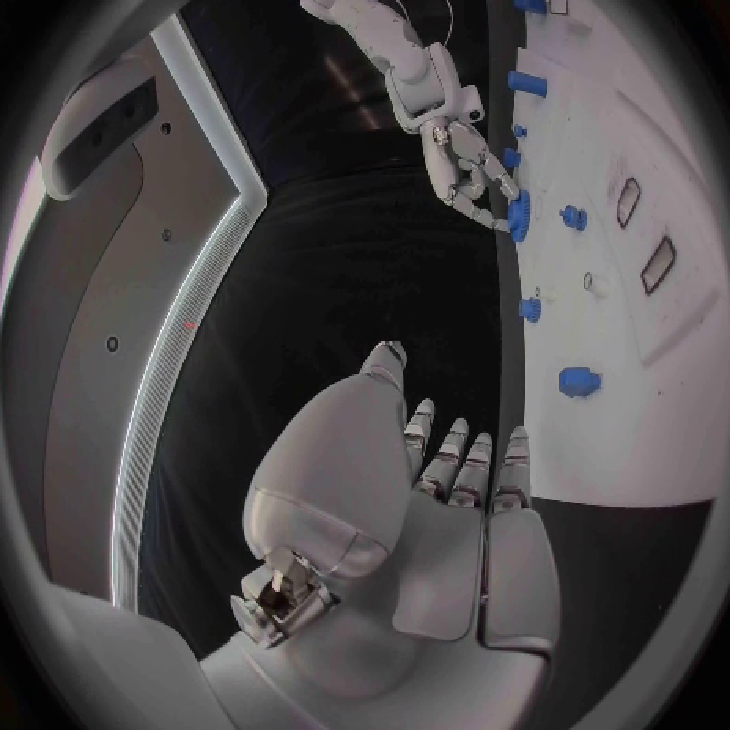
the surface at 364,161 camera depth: 1.079 m.
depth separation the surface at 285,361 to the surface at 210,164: 0.209 m.
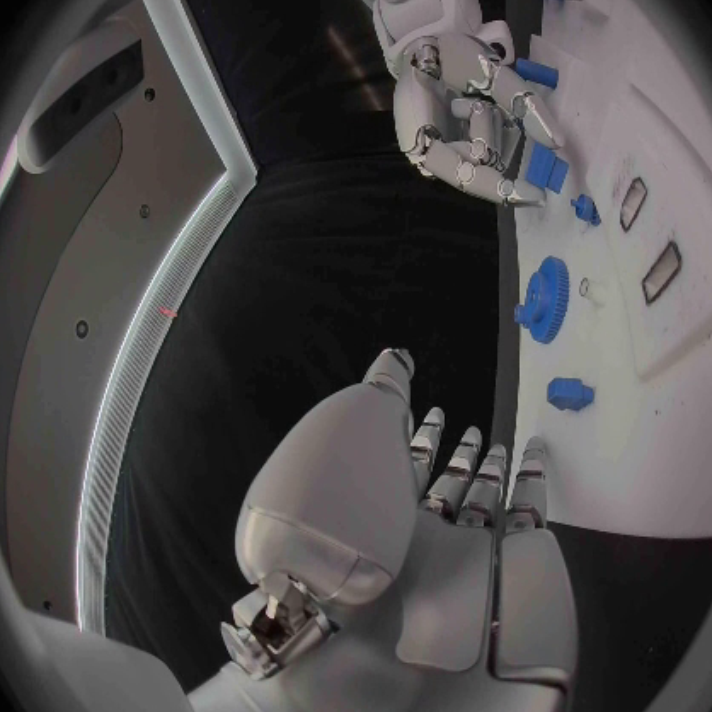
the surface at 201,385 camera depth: 0.816 m.
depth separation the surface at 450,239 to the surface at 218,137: 0.410 m.
